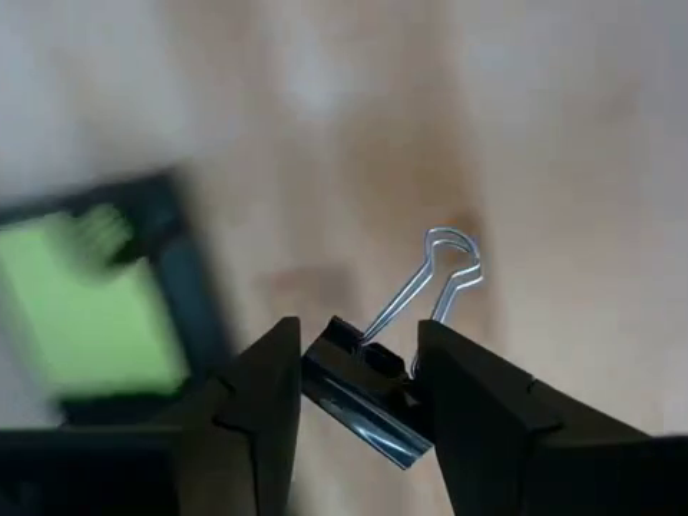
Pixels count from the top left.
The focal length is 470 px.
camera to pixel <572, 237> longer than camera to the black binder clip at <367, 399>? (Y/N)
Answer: Y
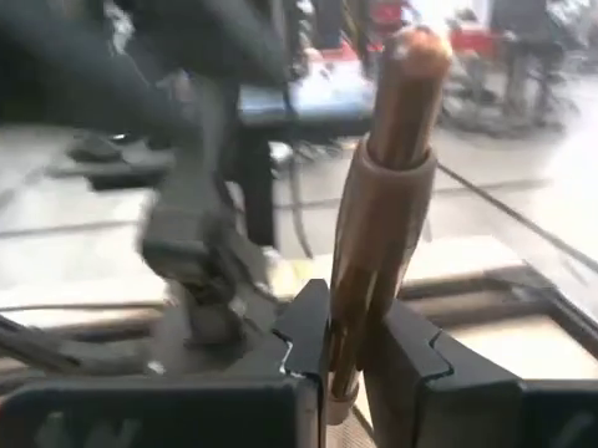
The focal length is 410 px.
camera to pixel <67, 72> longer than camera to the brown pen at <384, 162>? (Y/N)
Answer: Y
